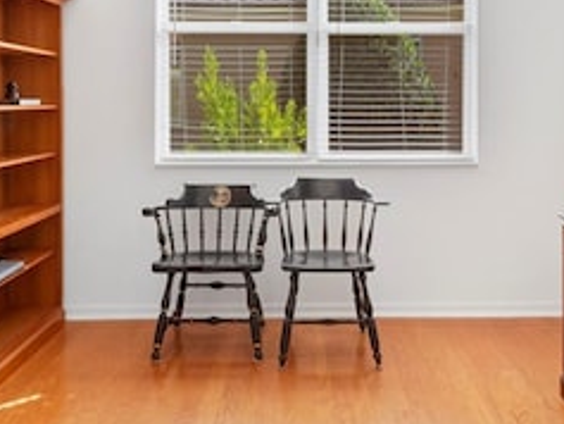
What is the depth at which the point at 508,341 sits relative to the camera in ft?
12.1

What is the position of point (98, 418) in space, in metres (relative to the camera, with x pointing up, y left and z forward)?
(-0.79, 0.71, 2.94)

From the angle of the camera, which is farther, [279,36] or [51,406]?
[279,36]

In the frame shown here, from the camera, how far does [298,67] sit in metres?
3.97

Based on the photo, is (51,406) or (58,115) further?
(58,115)

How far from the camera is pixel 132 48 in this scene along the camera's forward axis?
3.94m

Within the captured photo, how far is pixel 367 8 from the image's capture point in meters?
3.89

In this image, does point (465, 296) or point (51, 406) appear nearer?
point (51, 406)

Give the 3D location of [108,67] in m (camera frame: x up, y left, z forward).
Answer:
(0.83, 0.98, 3.96)

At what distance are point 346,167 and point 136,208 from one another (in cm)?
122

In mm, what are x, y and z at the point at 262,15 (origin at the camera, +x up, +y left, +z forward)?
(1144, 104, 3925)

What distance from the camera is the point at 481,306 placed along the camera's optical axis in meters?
4.05

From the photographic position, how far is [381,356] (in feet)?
11.5

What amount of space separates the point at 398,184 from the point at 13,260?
6.86 feet

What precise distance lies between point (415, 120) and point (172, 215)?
1.50m

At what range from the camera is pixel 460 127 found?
3.99 m

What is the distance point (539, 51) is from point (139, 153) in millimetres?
2379

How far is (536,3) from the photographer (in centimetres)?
383

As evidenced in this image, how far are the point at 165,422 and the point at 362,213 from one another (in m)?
1.51

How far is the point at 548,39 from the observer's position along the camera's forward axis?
12.7 ft

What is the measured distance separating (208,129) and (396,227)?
4.01ft
